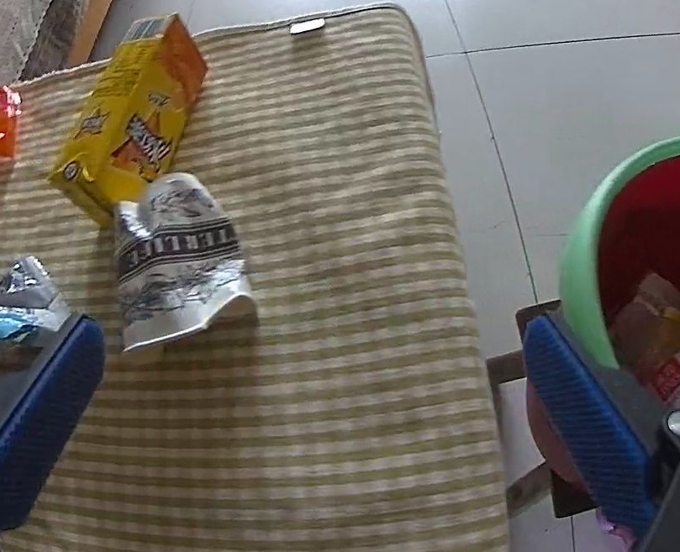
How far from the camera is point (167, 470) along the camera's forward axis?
234mm

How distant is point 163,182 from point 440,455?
186 millimetres

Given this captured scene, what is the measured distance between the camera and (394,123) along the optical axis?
295 millimetres

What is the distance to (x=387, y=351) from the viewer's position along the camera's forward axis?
9.55 inches

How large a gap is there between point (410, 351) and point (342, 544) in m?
0.096

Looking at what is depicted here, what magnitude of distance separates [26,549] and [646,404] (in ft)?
0.962

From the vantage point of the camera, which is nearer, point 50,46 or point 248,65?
point 248,65

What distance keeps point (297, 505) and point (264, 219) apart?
0.153 meters

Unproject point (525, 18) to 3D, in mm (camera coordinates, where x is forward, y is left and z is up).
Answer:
(925, -396, 516)

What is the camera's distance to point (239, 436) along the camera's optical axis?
237mm

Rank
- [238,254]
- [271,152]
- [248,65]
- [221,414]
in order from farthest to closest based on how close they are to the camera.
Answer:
[248,65], [271,152], [238,254], [221,414]

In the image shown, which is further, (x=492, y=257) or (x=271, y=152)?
(x=492, y=257)

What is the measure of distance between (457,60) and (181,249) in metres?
0.824

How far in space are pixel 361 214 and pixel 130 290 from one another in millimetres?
125

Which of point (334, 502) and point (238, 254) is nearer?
point (334, 502)

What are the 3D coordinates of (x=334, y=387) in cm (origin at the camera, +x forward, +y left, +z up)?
(24.1, 0.2, -5.3)

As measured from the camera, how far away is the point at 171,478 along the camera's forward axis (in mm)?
231

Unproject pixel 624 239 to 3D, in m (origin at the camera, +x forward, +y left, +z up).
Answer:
(0.366, -0.225, 0.019)

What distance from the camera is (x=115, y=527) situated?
223mm

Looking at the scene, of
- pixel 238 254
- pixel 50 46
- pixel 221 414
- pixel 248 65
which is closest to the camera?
pixel 221 414

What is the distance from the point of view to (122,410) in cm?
24.9

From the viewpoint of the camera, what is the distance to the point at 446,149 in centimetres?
82.6

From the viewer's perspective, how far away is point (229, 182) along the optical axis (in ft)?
0.980
